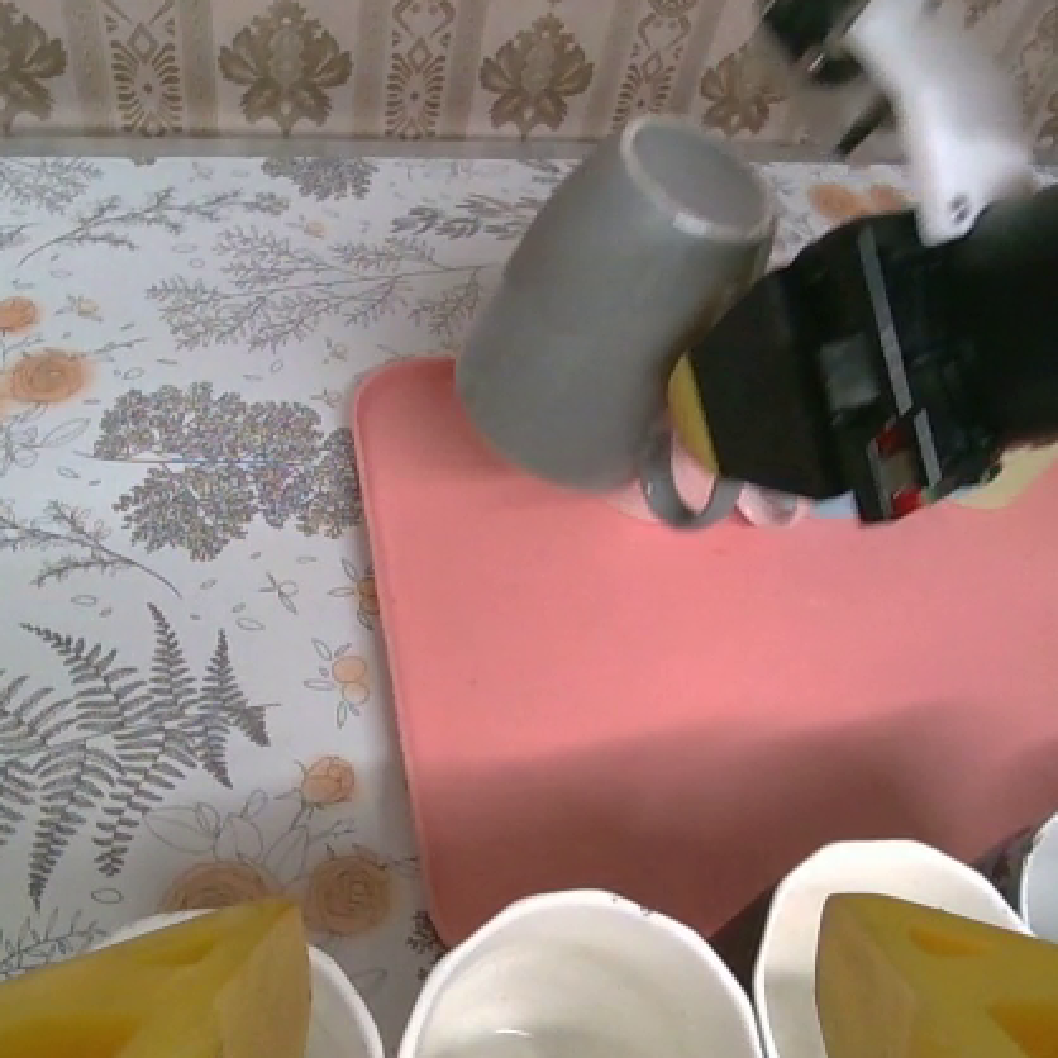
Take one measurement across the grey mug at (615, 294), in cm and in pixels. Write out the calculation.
Real size ≈ 11.7 cm
Edge pixels: (586, 488), (643, 118)
Apparent size = √((643 - 586)² + (488 - 118)²) = 374 px
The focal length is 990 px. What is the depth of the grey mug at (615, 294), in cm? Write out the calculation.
Depth = focal length × real size / apparent size = 990 × 11.7 / 374 = 31.0 cm
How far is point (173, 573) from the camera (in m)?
0.374
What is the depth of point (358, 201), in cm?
50.8
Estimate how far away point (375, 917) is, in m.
0.325
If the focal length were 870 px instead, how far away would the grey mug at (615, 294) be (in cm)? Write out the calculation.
Depth = focal length × real size / apparent size = 870 × 11.7 / 374 = 27.2 cm
